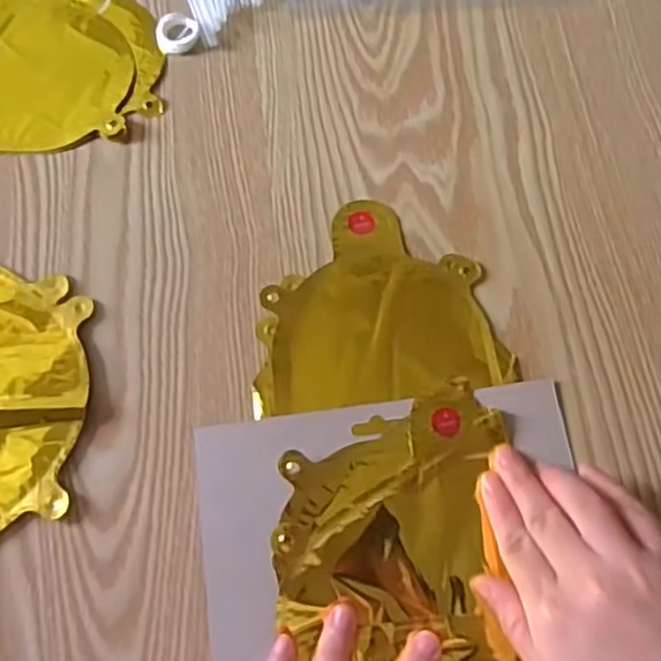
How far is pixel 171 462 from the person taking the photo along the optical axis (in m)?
0.392

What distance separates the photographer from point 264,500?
390mm

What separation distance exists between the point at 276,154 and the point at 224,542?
227 millimetres

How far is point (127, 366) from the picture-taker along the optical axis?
40.7 centimetres

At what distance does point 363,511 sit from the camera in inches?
14.87

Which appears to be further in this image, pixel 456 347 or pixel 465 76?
pixel 465 76

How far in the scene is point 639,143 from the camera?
1.472 feet

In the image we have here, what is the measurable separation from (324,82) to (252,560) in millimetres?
289

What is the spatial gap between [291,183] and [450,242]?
0.333 feet

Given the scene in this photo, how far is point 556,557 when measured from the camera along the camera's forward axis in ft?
1.137

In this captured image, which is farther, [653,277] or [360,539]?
[653,277]

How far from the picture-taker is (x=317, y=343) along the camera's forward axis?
40.9 cm

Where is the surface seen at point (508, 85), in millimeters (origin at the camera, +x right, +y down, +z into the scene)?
(112, -157, 462)

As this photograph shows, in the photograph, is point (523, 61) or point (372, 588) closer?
point (372, 588)

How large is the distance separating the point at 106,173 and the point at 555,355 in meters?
0.285

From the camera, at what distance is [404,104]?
1.504ft

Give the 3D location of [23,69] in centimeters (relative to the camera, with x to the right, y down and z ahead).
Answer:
(-20.1, -17.2, 46.5)

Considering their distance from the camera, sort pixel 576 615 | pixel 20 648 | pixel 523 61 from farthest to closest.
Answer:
pixel 523 61 → pixel 20 648 → pixel 576 615

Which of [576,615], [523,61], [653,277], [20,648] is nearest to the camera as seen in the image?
[576,615]

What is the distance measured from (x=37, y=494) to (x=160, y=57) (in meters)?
0.280

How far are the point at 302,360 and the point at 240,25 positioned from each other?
0.233 metres

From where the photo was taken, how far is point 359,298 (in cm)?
41.6

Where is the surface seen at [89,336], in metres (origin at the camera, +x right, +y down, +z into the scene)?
(-0.136, 0.002, 0.413)
